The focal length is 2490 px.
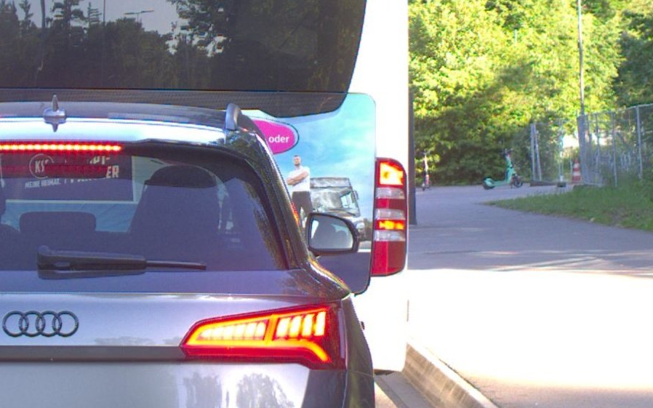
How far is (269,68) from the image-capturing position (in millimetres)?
12345

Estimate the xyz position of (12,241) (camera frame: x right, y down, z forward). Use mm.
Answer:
(-833, 100, 6579)

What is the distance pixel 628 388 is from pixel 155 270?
7567 mm

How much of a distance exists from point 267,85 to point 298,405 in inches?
230

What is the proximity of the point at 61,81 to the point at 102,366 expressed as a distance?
19.3ft

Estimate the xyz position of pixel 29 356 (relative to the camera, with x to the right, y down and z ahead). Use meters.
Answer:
(-0.78, 0.40, 6.53)

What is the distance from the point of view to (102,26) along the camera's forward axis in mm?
12282

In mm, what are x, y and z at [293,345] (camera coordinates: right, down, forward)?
(-89, 381, 6740)

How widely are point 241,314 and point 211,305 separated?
0.35ft

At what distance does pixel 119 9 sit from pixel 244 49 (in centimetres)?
65

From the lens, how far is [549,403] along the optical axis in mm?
13068

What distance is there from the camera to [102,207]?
6.63 metres

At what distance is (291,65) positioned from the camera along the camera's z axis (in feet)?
40.4

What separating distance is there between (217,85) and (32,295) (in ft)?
19.2

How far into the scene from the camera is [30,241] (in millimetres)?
6597

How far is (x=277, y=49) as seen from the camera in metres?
12.4

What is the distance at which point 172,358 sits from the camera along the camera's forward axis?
6.59 meters

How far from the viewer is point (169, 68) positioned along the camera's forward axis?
40.3 ft
